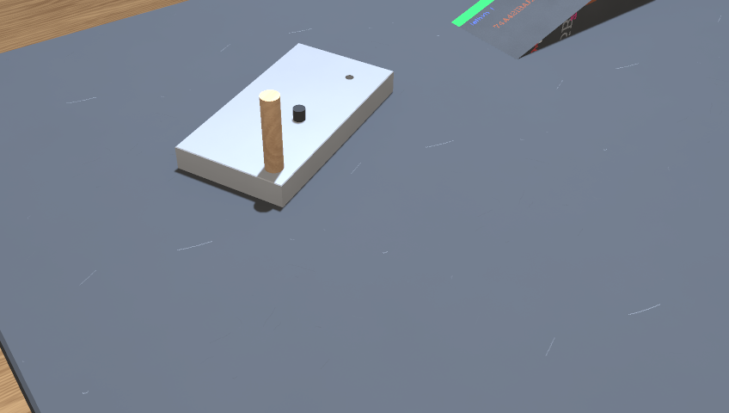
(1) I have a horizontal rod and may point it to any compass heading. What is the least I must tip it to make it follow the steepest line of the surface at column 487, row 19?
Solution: approximately 17°
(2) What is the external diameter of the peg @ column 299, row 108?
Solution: approximately 0.8 cm
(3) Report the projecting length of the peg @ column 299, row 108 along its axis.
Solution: approximately 0.8 cm
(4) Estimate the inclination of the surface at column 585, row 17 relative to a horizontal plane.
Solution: approximately 90°
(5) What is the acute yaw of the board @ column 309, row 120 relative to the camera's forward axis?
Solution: approximately 28°
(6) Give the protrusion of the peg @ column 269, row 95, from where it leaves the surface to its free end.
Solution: approximately 4.9 cm
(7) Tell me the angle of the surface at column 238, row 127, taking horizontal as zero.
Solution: approximately 0°
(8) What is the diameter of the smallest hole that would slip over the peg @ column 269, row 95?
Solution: approximately 1.1 cm
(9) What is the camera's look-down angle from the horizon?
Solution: approximately 41°
